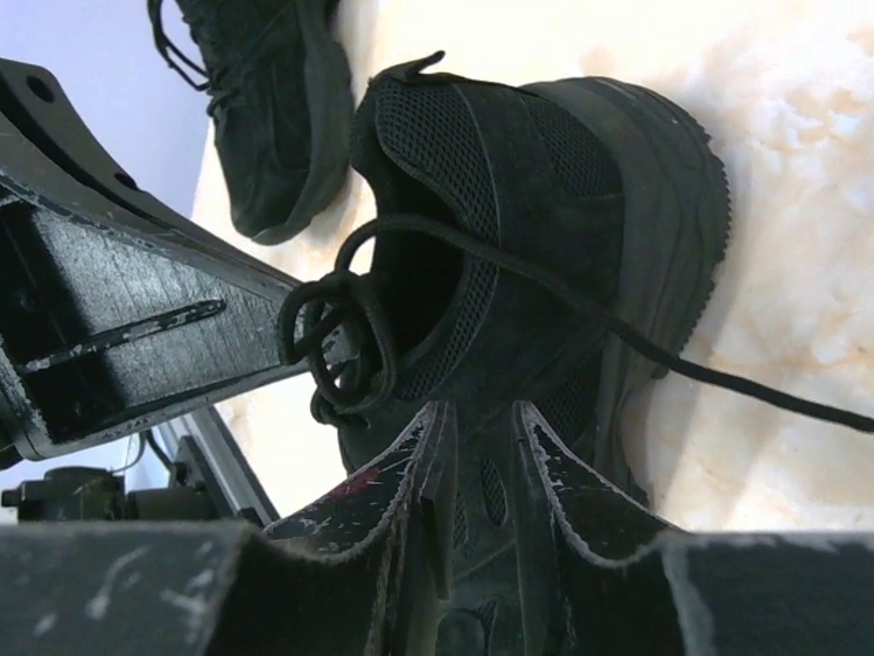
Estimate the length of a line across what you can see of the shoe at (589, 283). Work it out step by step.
Actual span ≈ 14.2 cm
Edges: (339, 426), (728, 205)
Span in pixels = √((728 − 339)² + (426 − 205)²) = 447 px
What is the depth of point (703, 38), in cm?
21.6
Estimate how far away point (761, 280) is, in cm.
19.5
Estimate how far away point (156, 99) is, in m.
0.647
